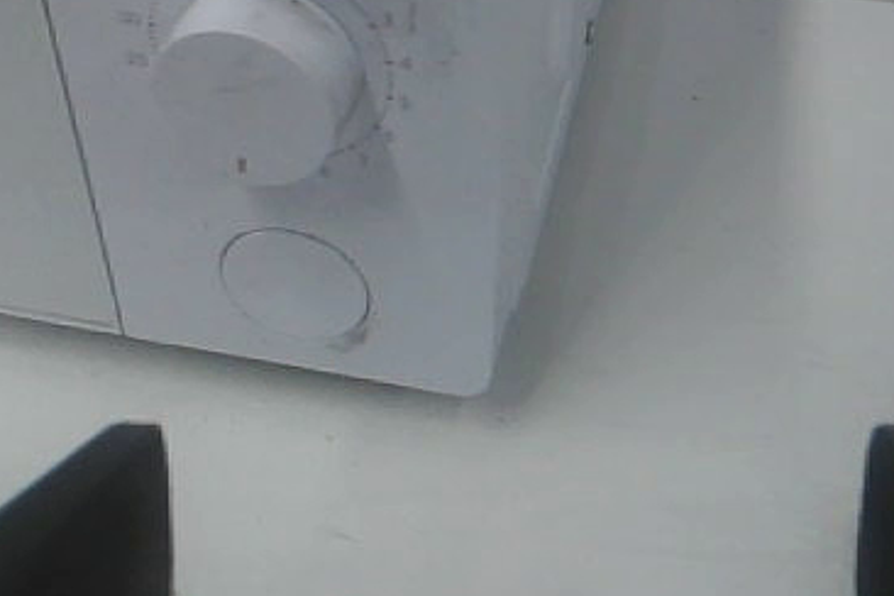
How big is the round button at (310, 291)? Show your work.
Actual size ~ 3.6 cm
Opposite edges: (221, 256), (366, 314)
Size in pixels = sqrt((366 - 221)**2 + (314 - 256)**2) = 156 px
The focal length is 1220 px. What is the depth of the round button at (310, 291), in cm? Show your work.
Depth = focal length * actual size / size in pixels = 1220 * 3.6 / 156 = 28.2 cm
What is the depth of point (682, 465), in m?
0.306
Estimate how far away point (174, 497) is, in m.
0.288
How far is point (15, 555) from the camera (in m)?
0.089
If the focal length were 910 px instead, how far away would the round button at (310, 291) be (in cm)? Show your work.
Depth = focal length * actual size / size in pixels = 910 * 3.6 / 156 = 21.0 cm
